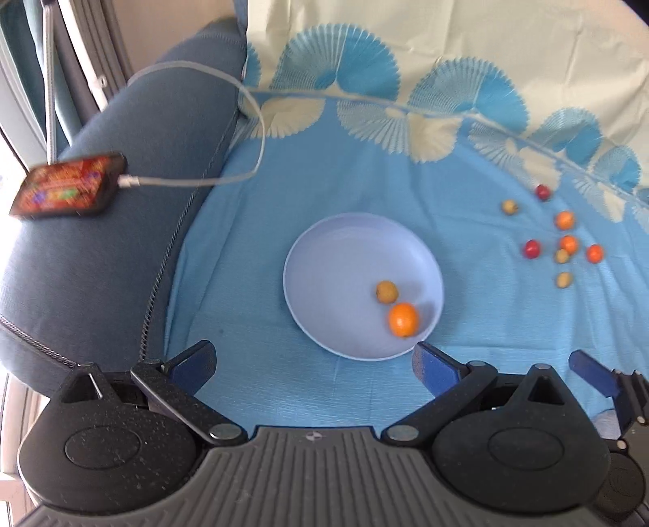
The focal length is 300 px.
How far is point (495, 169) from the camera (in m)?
0.473
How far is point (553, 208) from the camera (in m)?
0.446
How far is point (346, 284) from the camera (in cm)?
36.0
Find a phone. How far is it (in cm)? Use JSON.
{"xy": [73, 187], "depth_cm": 21.8}
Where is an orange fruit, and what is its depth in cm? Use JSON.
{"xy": [402, 317], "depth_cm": 31.9}
